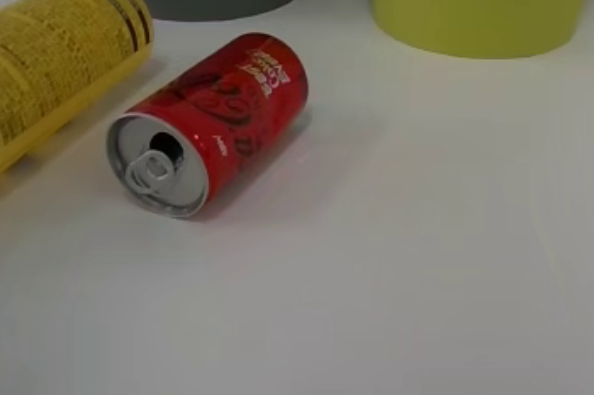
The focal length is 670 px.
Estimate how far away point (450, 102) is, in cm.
41.1
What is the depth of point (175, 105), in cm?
28.5
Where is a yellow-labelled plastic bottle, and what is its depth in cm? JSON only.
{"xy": [51, 80], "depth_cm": 32.7}
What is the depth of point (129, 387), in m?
0.23
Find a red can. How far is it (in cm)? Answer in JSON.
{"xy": [209, 122], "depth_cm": 29.0}
